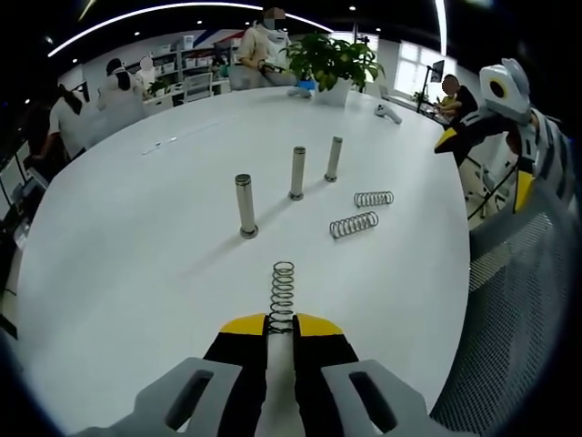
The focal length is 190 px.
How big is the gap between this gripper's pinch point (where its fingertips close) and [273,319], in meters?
0.015

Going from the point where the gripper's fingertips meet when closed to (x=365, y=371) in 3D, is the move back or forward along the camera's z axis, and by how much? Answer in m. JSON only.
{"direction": "back", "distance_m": 0.067}

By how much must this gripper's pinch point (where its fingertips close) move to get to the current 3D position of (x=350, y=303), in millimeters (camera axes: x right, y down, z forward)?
(45, 0, 16)

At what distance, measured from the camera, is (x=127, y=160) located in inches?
11.94

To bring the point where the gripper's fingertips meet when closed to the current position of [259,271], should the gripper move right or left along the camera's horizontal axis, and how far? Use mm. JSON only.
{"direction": "left", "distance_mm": 25}

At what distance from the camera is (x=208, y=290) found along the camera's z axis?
134mm

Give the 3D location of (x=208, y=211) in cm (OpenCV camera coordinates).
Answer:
(-8.3, -1.6, 19.5)

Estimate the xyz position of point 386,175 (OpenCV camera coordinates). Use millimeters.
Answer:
(158, -82, 269)

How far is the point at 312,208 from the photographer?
204mm

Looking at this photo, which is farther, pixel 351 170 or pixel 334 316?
pixel 351 170

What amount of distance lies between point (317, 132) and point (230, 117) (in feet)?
0.858

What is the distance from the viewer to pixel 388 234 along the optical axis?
18.2cm

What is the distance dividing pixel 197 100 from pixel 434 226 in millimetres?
1138

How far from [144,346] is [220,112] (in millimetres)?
640

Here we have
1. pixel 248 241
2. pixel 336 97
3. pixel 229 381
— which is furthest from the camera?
pixel 336 97

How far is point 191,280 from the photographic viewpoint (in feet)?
0.455

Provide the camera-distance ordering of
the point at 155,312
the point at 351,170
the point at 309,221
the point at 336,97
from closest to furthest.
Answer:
the point at 155,312, the point at 309,221, the point at 351,170, the point at 336,97

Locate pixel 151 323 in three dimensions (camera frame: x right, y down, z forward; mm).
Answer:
(-105, 75, 108)

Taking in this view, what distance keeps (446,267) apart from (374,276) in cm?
9.9

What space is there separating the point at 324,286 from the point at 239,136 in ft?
1.093

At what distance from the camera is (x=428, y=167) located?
319 mm

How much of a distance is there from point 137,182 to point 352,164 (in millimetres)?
350

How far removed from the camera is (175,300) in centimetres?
12.5

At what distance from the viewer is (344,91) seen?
24.19 inches

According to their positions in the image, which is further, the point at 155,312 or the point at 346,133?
the point at 346,133

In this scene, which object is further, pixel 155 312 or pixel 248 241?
pixel 248 241

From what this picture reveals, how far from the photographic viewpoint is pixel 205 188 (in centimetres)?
22.2
